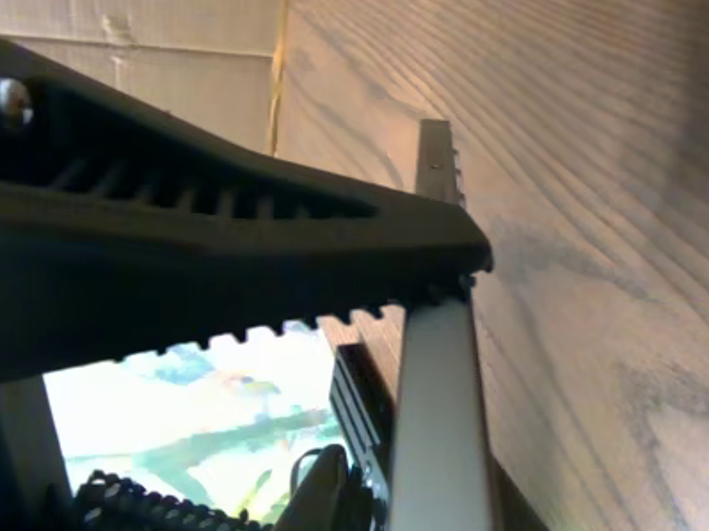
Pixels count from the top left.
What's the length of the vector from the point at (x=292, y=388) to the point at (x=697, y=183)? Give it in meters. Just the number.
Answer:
0.922
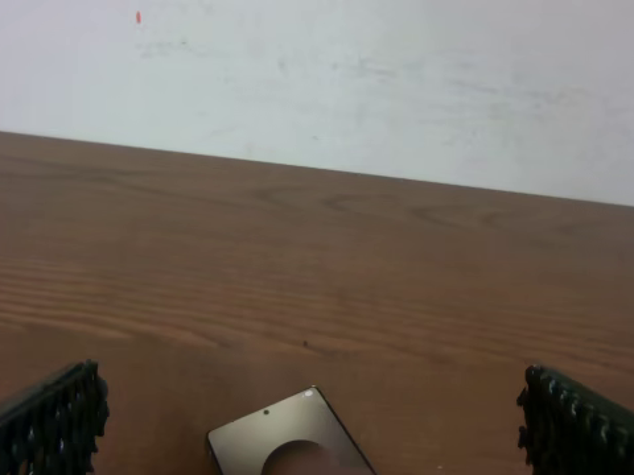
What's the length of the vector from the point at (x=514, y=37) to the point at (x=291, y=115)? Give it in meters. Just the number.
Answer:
0.299
